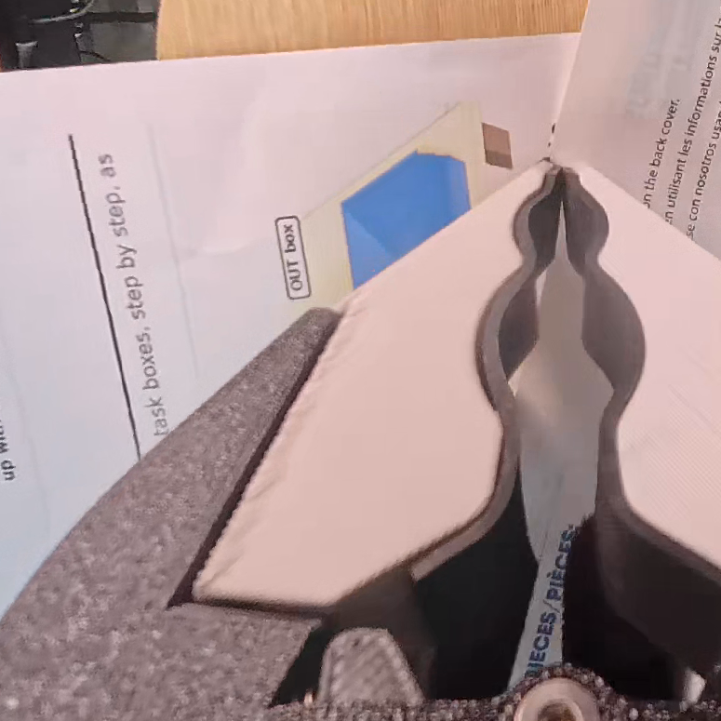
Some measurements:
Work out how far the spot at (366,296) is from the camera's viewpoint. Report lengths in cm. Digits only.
10.3
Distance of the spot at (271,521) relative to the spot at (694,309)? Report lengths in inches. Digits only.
2.2
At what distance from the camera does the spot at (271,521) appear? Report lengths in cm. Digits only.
7.8
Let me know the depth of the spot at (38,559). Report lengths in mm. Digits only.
176
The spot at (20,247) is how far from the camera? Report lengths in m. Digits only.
0.156
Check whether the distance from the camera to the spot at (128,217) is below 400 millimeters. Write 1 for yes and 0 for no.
1
